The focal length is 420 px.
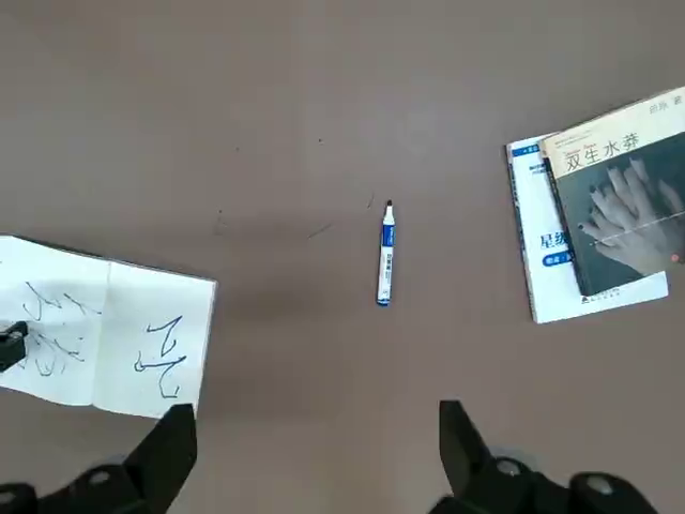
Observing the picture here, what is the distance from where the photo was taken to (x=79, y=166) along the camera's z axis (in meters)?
0.52

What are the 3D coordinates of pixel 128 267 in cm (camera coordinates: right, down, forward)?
(-28.1, 1.1, 54.0)

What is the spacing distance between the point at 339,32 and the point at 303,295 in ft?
1.07

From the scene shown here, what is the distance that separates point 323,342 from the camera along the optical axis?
563 millimetres

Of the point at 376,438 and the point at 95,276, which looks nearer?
the point at 95,276

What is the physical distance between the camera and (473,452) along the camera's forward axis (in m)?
0.10

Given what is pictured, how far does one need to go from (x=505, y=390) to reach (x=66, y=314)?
1.985 ft

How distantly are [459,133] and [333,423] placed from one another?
16.77 inches

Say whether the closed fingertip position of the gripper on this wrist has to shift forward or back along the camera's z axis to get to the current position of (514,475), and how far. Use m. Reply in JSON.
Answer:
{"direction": "back", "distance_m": 0.064}

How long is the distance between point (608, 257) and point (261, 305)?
17.56 inches

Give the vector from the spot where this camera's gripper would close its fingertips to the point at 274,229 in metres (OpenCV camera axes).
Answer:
(-0.081, -0.092, 0.380)

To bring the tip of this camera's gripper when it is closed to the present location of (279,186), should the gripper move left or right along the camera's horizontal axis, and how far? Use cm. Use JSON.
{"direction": "left", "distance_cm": 7.2}

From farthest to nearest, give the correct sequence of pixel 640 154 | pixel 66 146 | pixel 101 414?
pixel 101 414, pixel 66 146, pixel 640 154

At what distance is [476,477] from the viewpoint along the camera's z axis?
95mm

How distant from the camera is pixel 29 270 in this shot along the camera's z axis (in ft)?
1.77

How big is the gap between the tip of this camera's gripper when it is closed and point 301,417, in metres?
0.46

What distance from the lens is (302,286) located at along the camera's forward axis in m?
0.55

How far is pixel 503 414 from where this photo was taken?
0.58m

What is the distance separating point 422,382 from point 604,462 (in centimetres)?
29.2

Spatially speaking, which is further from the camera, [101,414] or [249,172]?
[101,414]

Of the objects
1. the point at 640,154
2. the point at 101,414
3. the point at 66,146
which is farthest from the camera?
the point at 101,414

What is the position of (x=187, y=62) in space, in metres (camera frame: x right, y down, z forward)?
(-0.189, -0.238, 0.500)

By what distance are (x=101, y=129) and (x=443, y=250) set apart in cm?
46.0

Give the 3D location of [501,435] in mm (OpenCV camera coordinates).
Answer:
(224, 251, 585)

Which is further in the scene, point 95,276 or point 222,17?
point 95,276

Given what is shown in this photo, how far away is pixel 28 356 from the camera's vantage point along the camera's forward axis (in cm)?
56.5

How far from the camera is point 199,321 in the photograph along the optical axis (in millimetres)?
556
